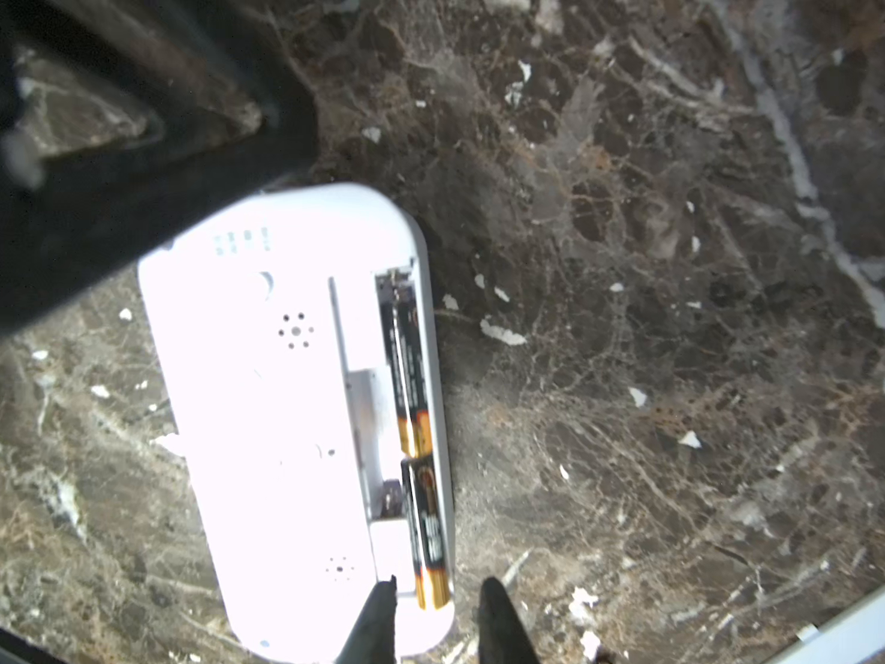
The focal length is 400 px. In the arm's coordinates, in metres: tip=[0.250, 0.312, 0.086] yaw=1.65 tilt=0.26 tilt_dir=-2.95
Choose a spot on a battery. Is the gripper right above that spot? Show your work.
Battery: at (426, 535)
Going straight down, the gripper lands at: (436, 534)
Error right in the image ≈ -0.003 m
Error up in the image ≈ 0.000 m
Image right, in the arm's axes = (cos(yaw), sin(yaw)) = (cos(1.65), sin(1.65)) = (-0.079, 0.997)
Image up, in the arm's axes = (-sin(yaw), cos(yaw)) = (-0.997, -0.079)
Move = error right * image right + error up * image up = -0.003 * (-0.079, 0.997) + 0.000 * (-0.997, -0.079) = (0.000, -0.003) m
Goal = tip + move = (0.250, 0.312) + (0.000, -0.003) = (0.250, 0.309) m
Distance to move = sqrt(0.000^2 + (-0.003)^2) = 0.003 m
Lined up (within 0.02 m)? 0.003 < 0.02, so yes
